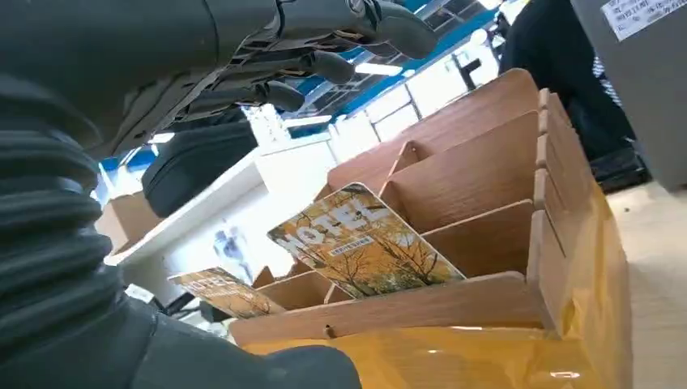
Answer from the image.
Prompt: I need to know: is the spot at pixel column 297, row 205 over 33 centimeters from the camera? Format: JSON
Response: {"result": true}

